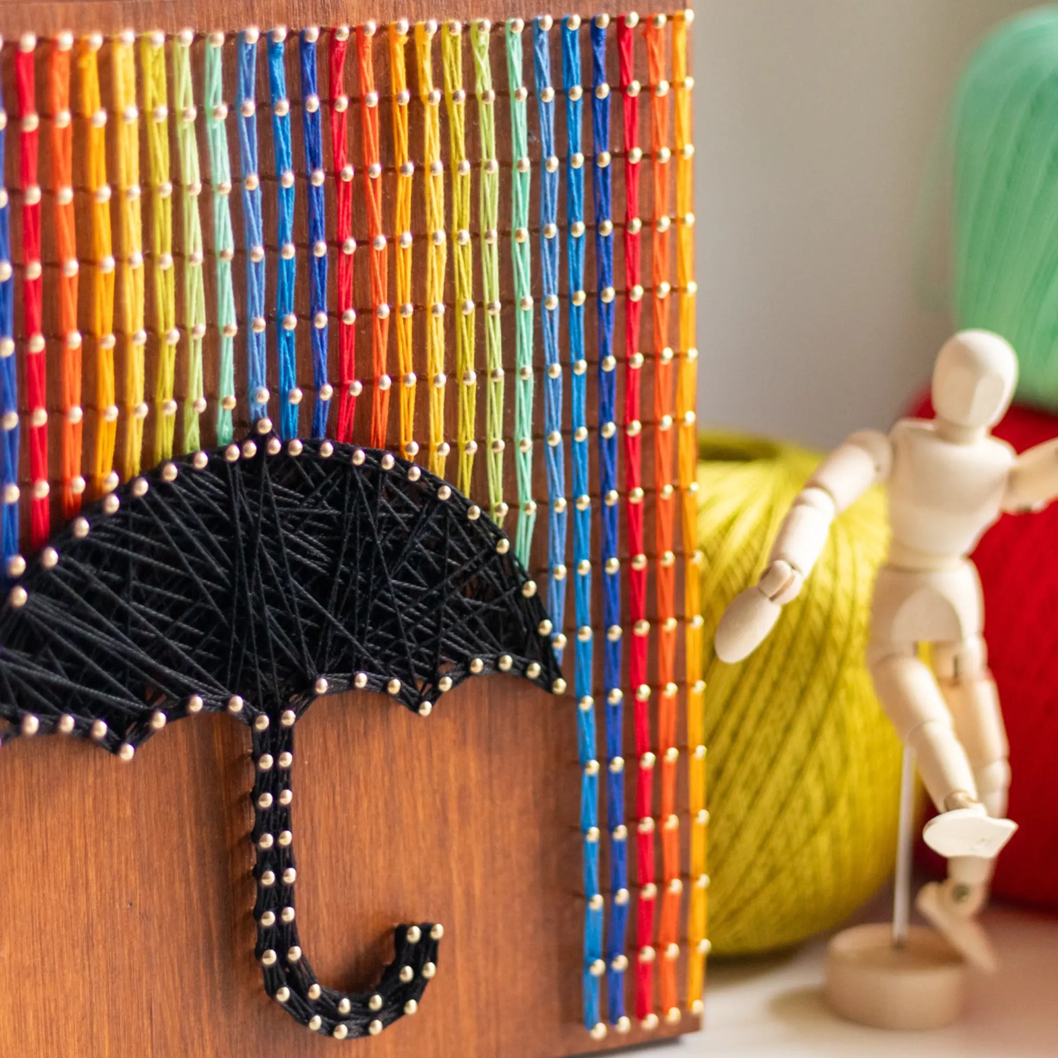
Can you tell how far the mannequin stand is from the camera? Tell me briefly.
Close to 425 mm.
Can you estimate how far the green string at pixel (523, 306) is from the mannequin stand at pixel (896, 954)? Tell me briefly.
I get 137 mm.
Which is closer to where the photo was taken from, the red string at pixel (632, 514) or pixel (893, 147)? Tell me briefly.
The red string at pixel (632, 514) is closer to the camera.
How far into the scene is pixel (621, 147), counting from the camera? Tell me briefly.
Depth: 384 mm.
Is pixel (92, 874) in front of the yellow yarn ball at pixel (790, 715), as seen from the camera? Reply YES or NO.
YES.
